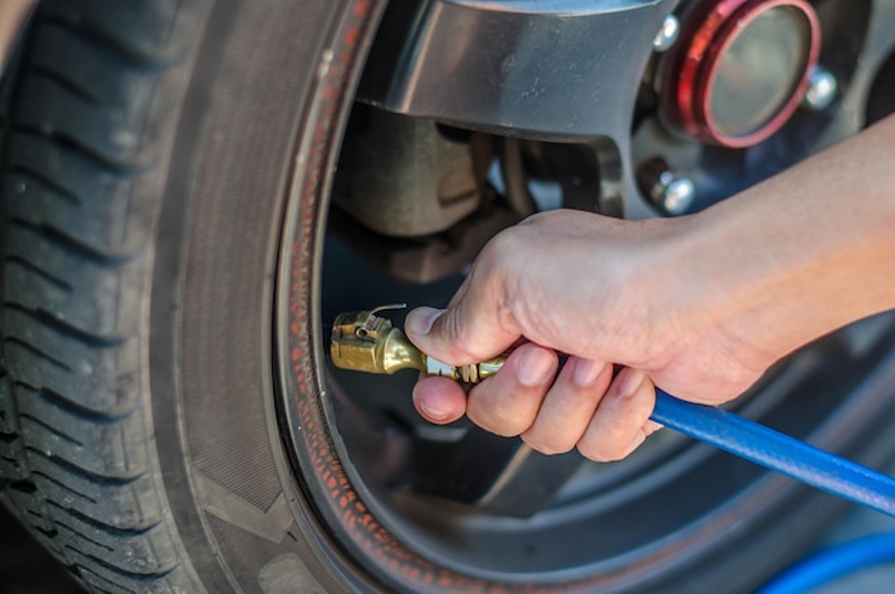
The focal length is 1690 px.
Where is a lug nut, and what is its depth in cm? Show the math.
Position in the image: (666, 188)
Edges: (641, 166), (688, 208)
Size in the image = √((688 - 641)² + (208 - 166)²) = 63 px
True size ≈ 2.6 cm
Distance = focal length × true size / size in the image = 1690 × 2.6 / 63 = 69.7 cm
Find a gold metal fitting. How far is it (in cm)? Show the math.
Position in the image: (393, 349)
Edges: (333, 332), (493, 374)
Size in the image = √((493 - 333)² + (374 - 332)²) = 165 px
True size ≈ 5.9 cm
Distance = focal length × true size / size in the image = 1690 × 5.9 / 165 = 60.4 cm
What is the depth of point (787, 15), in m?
0.674
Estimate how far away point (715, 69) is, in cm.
66.5
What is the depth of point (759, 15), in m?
0.663
